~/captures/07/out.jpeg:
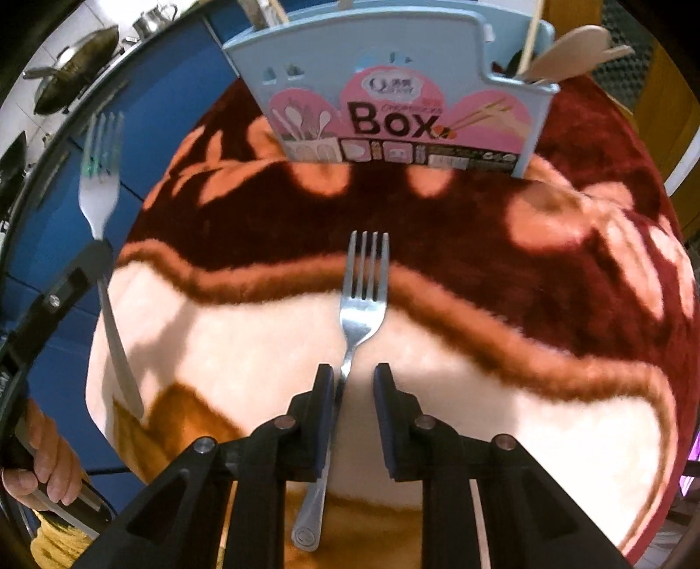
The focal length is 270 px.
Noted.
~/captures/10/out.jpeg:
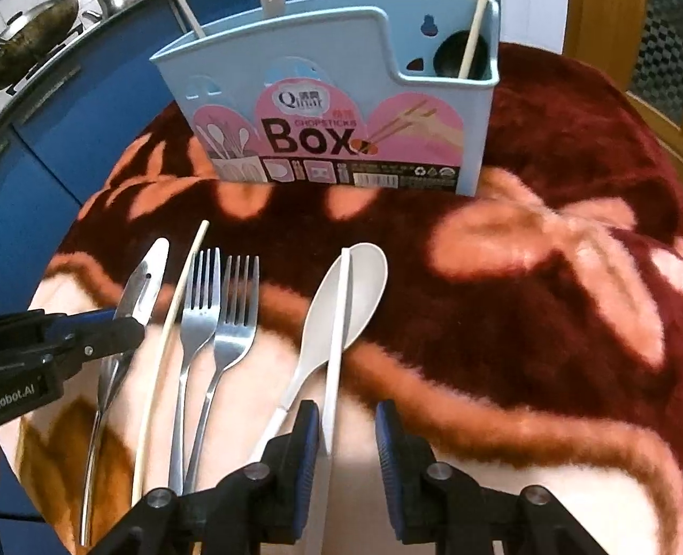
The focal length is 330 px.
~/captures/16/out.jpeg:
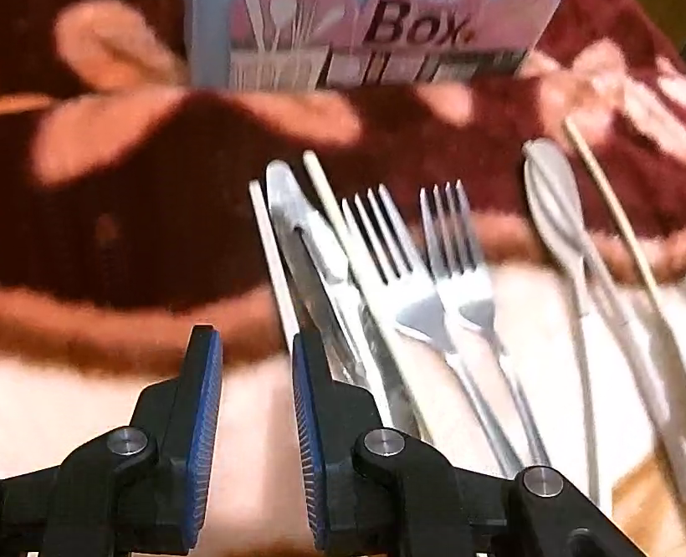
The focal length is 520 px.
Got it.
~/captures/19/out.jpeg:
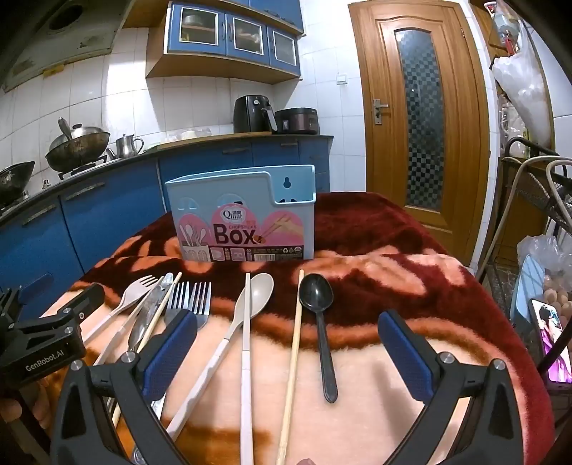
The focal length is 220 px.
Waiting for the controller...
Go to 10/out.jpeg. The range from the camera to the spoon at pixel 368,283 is 140 mm.
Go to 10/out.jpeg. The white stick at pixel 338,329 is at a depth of 132 mm.
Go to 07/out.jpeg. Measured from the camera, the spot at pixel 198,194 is 198 mm away.
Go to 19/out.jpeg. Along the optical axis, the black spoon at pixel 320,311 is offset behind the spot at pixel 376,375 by 53 mm.
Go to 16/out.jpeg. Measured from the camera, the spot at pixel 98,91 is 215 mm away.
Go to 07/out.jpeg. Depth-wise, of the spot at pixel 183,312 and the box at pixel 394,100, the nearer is the box at pixel 394,100.
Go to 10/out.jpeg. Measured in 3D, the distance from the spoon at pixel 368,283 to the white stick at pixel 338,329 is 24 mm.
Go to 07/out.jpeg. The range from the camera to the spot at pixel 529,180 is 137 mm.
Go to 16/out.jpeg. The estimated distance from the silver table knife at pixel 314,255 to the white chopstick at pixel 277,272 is 15 mm.
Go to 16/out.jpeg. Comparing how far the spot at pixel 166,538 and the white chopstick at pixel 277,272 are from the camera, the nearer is the spot at pixel 166,538.
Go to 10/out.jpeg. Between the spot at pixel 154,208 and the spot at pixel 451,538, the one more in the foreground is the spot at pixel 451,538.
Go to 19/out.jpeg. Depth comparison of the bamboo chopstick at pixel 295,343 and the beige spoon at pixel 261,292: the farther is the beige spoon.
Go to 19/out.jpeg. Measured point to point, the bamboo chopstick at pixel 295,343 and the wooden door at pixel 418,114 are 1482 mm apart.
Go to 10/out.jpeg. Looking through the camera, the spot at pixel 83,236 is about 246 mm away.
